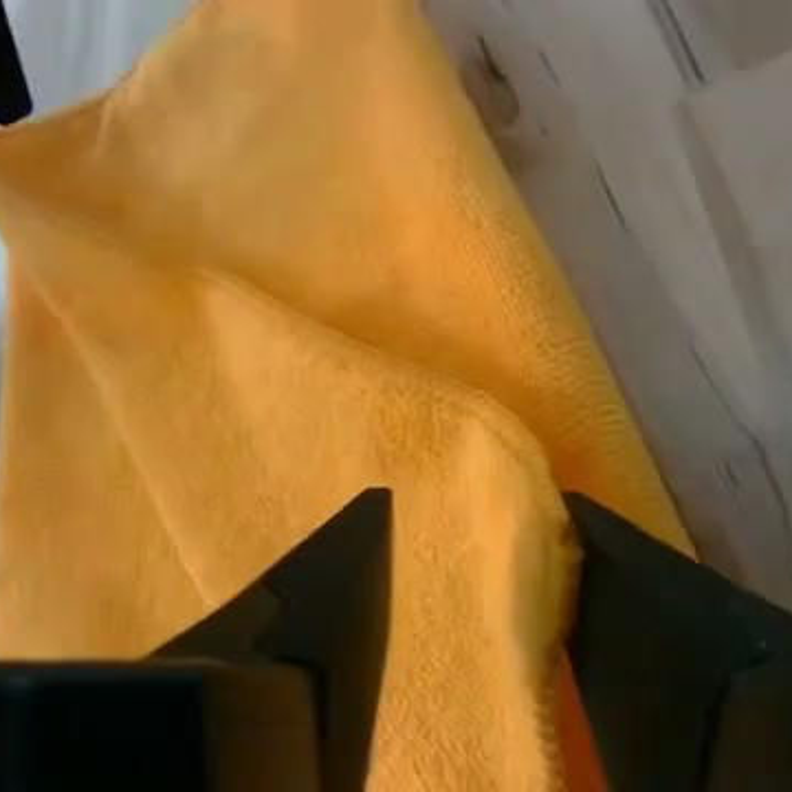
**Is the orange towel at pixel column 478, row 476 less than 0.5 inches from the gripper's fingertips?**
No.

